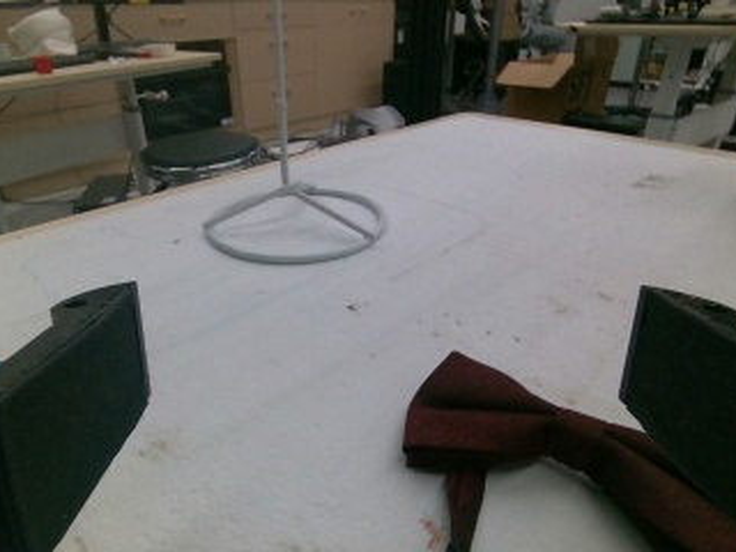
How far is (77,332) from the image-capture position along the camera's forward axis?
0.07 meters

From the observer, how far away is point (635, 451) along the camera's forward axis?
0.17m

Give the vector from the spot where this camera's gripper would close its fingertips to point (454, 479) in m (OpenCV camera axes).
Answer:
(0.028, 0.064, 0.064)

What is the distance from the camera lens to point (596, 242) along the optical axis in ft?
1.19

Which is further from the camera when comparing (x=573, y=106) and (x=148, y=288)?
(x=573, y=106)

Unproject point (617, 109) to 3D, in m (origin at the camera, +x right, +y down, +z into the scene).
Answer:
(1.633, -1.096, 3.382)

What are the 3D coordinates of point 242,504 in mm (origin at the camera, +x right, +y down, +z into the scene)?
(-44, 80, 171)

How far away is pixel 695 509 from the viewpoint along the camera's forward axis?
0.15 m

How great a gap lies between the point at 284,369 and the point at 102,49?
1724 millimetres

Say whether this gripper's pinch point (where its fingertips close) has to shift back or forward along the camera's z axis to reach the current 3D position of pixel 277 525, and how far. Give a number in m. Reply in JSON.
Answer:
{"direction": "forward", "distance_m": 0.051}

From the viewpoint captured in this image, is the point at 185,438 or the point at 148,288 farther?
the point at 148,288

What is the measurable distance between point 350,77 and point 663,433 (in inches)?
137.95

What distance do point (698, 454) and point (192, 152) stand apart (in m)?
1.32

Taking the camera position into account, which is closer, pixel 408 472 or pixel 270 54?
pixel 408 472

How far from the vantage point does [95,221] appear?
387mm

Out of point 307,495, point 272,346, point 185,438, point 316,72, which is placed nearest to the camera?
point 307,495

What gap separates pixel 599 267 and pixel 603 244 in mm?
40

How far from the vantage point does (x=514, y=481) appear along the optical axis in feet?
0.60

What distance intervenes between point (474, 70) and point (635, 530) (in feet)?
12.82

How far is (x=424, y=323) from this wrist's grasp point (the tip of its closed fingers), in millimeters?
161

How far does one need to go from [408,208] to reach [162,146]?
1.10m

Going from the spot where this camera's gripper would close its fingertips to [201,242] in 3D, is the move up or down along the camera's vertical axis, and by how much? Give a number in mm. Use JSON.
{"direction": "up", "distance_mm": 32}

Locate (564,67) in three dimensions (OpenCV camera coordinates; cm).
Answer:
(82.9, -88.2, 216.5)

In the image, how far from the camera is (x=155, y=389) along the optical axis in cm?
21.9

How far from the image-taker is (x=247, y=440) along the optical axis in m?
0.20

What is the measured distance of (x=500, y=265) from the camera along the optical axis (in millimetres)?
331

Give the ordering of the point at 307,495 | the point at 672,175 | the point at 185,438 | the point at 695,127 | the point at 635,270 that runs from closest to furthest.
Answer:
the point at 307,495
the point at 185,438
the point at 635,270
the point at 672,175
the point at 695,127
